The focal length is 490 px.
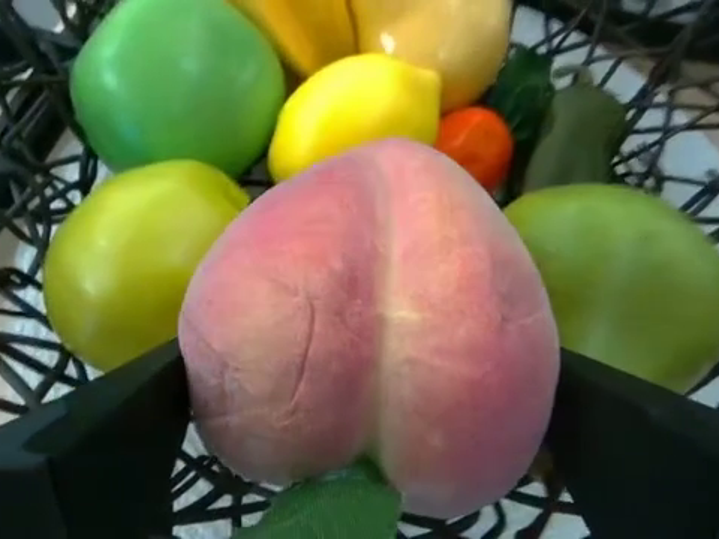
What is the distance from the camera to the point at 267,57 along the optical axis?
177mm

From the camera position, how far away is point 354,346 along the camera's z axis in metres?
0.079

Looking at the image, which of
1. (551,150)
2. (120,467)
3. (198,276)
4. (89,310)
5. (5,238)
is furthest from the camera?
(5,238)

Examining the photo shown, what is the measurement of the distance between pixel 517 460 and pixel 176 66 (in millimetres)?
150

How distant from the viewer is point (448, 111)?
0.652ft

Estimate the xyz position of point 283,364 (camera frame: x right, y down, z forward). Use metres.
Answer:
(-0.012, 0.016, 0.078)

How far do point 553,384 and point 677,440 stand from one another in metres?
0.021

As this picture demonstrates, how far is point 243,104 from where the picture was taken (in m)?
0.166

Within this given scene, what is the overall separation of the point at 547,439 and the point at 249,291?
6.5cm

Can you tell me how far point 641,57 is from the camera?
0.297 m

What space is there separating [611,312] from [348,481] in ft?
0.273

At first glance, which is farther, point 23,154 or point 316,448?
point 23,154

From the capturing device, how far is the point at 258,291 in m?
0.081

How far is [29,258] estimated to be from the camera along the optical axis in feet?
0.697

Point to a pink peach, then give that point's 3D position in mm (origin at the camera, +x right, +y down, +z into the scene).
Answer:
(381, 322), at (3, 9, 80)

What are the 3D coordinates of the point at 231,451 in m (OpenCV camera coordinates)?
(-0.023, 0.032, 0.083)

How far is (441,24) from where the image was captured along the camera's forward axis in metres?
0.188

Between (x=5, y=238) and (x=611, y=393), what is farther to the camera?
(x=5, y=238)

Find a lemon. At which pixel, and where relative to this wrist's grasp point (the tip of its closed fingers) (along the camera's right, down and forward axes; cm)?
[351, 108], offset (-0.3, -7.4, 5.2)
